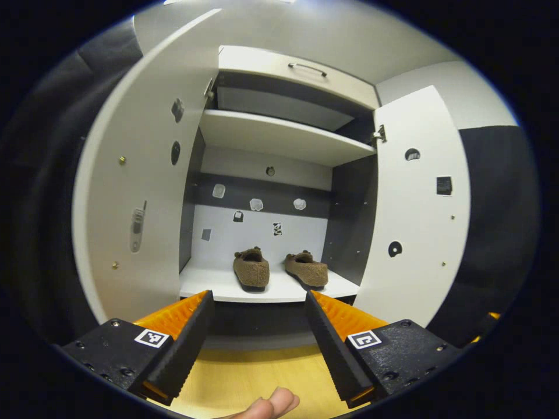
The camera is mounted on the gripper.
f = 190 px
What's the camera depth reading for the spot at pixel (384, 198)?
42.7 centimetres.
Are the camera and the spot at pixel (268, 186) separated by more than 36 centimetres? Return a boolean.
True
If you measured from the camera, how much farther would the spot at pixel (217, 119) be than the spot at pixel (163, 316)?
29.0 centimetres.
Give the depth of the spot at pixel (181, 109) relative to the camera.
20.2 centimetres.
